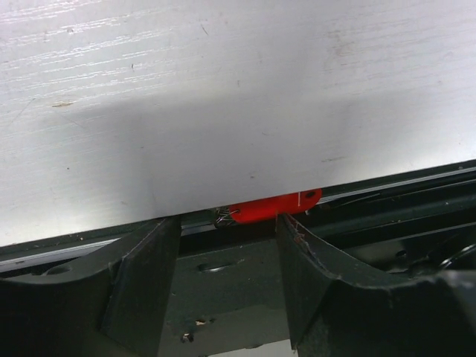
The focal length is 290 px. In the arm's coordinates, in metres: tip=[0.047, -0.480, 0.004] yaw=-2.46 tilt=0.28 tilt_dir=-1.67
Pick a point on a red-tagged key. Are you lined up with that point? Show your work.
Red-tagged key: at (260, 210)
Spot straight below the gripper: (226, 215)
Offset right in the picture ≈ 0.017 m
Offset up in the picture ≈ 0.005 m
Picture right, in the arm's axes = (cos(yaw), sin(yaw)) = (cos(-2.46), sin(-2.46)) = (-0.777, -0.630)
Picture up, in the arm's axes = (-sin(yaw), cos(yaw)) = (0.630, -0.777)
Move = offset right × picture right + offset up × picture up = 0.017 × (-0.777, -0.630) + 0.005 × (0.630, -0.777) = (-0.010, -0.015) m
New position = tip + move = (0.047, -0.480) + (-0.010, -0.015) = (0.037, -0.495) m
Length of the move = √((-0.010)² + (-0.015)²) = 0.018 m
Lined up (within 0.02 m)? 0.018 < 0.02, so yes
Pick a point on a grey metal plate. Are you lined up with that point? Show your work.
Grey metal plate: at (146, 109)
Spot straight below the gripper: (226, 215)
Offset right in the picture ≈ -0.025 m
Offset up in the picture ≈ 0.067 m
Picture right, in the arm's axes = (cos(yaw), sin(yaw)) = (cos(-2.46), sin(-2.46)) = (-0.777, -0.630)
Picture up, in the arm's axes = (-sin(yaw), cos(yaw)) = (0.630, -0.777)
Move = offset right × picture right + offset up × picture up = -0.025 × (-0.777, -0.630) + 0.067 × (0.630, -0.777) = (0.062, -0.036) m
New position = tip + move = (0.047, -0.480) + (0.062, -0.036) = (0.109, -0.516) m
Length of the move = √(0.062² + (-0.036)²) = 0.072 m
Lined up (within 0.02 m)? 0.072 ≥ 0.02, so no
